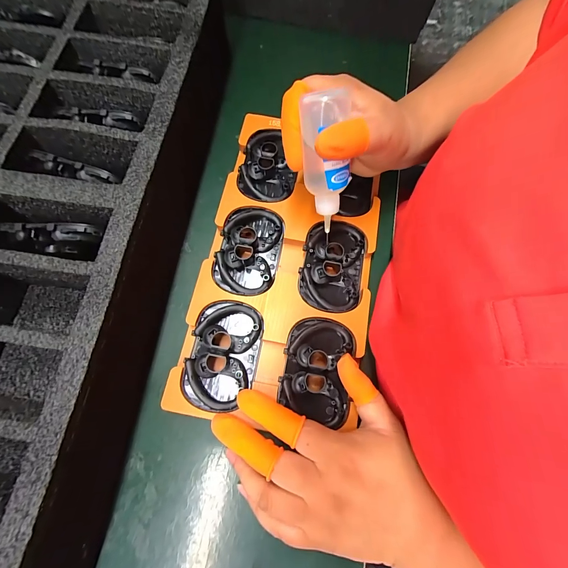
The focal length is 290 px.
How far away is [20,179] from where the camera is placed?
21.0cm

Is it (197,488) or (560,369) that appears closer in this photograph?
(560,369)

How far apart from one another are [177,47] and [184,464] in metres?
0.354

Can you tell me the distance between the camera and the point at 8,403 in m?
0.219

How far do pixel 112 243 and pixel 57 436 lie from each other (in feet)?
0.389

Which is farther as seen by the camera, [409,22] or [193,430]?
[409,22]

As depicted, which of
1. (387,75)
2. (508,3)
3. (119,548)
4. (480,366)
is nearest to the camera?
(480,366)

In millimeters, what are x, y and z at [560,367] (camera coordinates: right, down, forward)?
(108, 32, 112)

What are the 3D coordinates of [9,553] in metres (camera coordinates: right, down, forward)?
(-0.138, 0.136, 0.145)

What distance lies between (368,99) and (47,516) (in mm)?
328

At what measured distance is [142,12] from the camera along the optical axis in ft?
0.898

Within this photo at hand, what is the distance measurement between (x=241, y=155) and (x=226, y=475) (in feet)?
1.000

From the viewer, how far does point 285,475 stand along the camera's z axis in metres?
0.188

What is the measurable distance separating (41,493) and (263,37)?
53.1cm

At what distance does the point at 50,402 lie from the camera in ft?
0.545

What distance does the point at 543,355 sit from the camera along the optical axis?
0.116 metres

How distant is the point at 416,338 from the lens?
0.177m

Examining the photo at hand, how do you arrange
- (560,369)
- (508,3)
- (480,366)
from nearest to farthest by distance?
(560,369) → (480,366) → (508,3)

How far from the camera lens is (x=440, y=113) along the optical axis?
23.7 centimetres

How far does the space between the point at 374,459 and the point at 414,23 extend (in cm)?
47.8

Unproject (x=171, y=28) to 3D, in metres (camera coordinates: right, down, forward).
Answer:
(-0.110, -0.249, 0.280)

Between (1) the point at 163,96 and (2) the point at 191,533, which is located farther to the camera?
(1) the point at 163,96

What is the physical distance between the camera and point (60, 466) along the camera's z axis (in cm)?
16.1
